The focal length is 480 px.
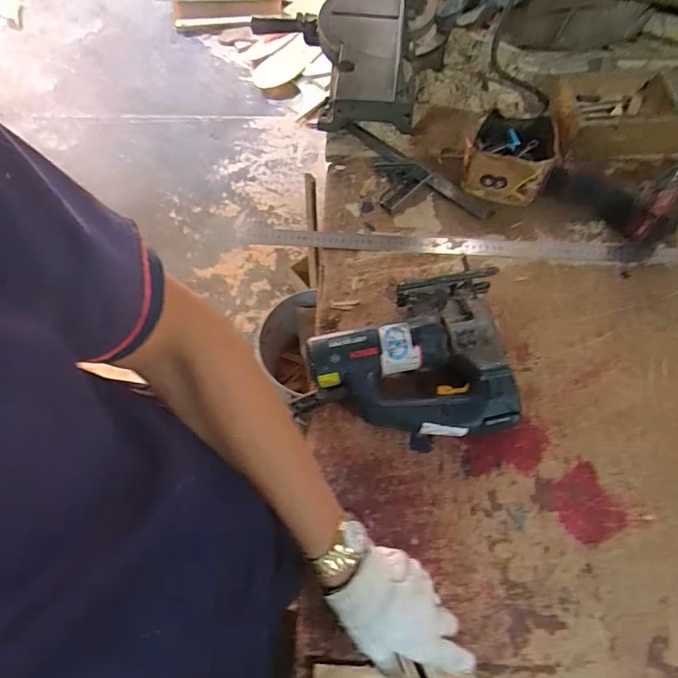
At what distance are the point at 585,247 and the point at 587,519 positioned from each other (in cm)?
37.3

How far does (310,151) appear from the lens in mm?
1687

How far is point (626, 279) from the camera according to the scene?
26.25 inches

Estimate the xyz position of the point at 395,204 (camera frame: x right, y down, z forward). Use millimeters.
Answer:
(85, -201, 727)

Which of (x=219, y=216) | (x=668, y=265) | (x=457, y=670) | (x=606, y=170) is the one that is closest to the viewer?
(x=457, y=670)

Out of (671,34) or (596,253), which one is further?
(671,34)

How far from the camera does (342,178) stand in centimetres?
76.2

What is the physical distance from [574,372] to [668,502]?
0.173 meters

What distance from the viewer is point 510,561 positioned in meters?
0.528

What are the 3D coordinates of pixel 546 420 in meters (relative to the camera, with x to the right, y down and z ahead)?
(0.253, 0.099, 0.591)

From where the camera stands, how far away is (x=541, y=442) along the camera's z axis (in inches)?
22.86

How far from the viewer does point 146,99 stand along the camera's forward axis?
1845 mm

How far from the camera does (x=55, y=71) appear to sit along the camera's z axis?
193.4 cm

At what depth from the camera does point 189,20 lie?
1.910m

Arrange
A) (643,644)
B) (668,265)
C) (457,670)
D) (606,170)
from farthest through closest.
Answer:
1. (606,170)
2. (668,265)
3. (643,644)
4. (457,670)

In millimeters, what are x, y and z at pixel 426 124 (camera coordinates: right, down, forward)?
(144, -354, 798)

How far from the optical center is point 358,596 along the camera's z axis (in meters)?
0.417

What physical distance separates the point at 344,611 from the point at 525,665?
0.702 feet

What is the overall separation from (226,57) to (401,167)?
1488 millimetres

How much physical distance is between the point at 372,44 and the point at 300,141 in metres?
0.944

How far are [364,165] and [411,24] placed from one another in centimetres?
26.5

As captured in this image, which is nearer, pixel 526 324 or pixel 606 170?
pixel 526 324

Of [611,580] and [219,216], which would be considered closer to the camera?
[611,580]
